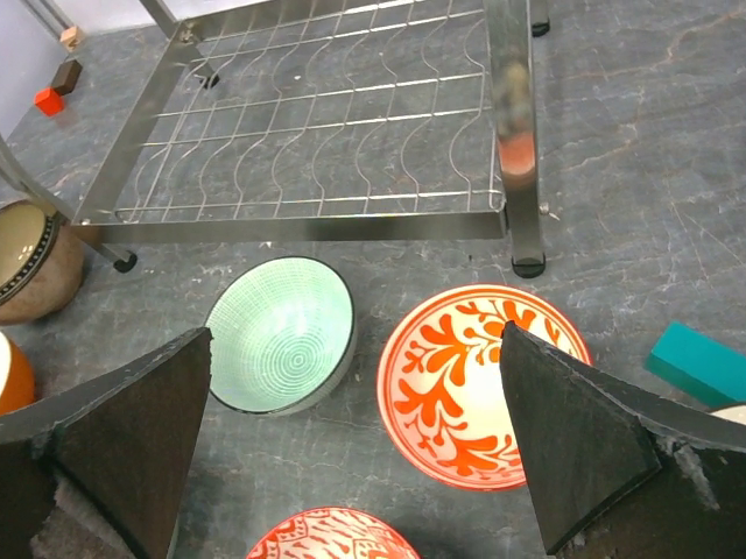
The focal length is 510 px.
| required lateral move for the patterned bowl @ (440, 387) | Right. |
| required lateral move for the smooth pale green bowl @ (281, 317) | Left. |
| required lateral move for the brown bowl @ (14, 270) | Left. |
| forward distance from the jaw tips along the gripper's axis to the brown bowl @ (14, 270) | 20.2 cm. |
